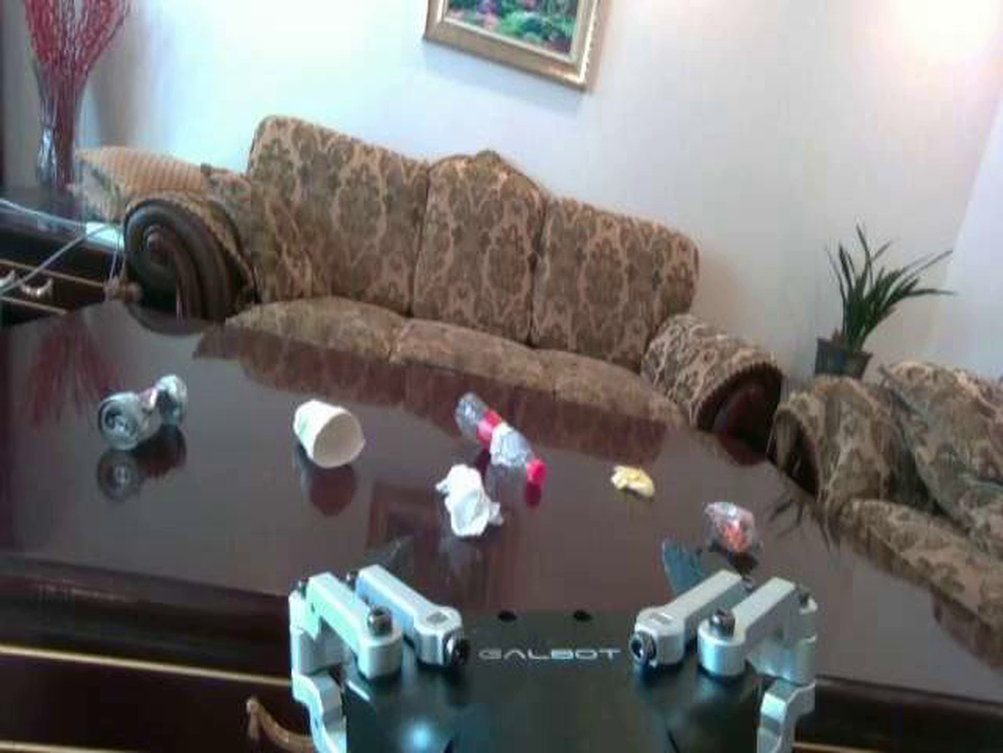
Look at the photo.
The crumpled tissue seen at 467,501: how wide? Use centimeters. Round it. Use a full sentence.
The span of the crumpled tissue seen at 467,501 from edge to edge is 6 cm.
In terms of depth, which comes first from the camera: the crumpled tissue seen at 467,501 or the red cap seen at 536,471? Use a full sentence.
In the comparison between the crumpled tissue seen at 467,501 and the red cap seen at 536,471, the closer to the camera is the crumpled tissue.
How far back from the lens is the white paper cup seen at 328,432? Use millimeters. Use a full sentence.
The white paper cup seen at 328,432 sits 763 mm from the camera.
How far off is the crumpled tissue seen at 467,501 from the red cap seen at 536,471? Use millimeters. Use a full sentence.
The straight-line distance between the red cap seen at 536,471 and the crumpled tissue seen at 467,501 is 208 mm.
